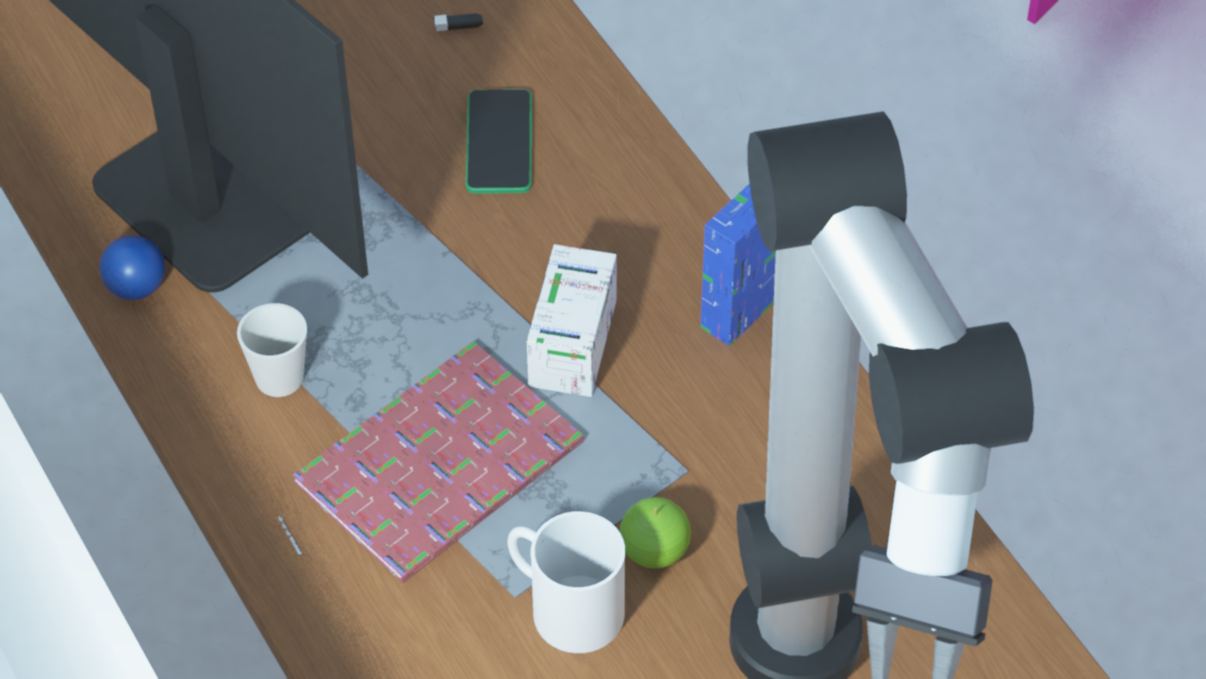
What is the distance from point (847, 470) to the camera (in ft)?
7.798

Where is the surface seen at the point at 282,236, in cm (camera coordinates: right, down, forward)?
(-33.8, -10.8, 290.5)

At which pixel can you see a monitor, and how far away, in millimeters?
[251,113], 2710 millimeters

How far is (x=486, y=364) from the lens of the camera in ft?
9.190

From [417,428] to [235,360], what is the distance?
21.3 centimetres

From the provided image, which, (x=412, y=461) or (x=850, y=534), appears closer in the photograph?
(x=850, y=534)

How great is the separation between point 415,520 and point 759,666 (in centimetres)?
37.2

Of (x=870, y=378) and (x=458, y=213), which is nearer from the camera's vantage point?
(x=870, y=378)

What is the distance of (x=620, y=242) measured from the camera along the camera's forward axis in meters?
2.915

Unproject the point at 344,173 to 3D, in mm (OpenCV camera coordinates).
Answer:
(-245, -157, 2618)

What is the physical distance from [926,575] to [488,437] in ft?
2.326

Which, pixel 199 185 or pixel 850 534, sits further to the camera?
pixel 199 185

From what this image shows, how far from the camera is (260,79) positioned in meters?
2.644

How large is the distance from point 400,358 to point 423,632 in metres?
0.325

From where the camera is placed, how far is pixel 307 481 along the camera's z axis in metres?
2.715

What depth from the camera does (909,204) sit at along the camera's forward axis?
3817mm

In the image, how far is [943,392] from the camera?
2.071 meters

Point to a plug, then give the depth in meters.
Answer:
(458, 21), 3.092 meters

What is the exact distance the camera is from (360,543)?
8.798 feet
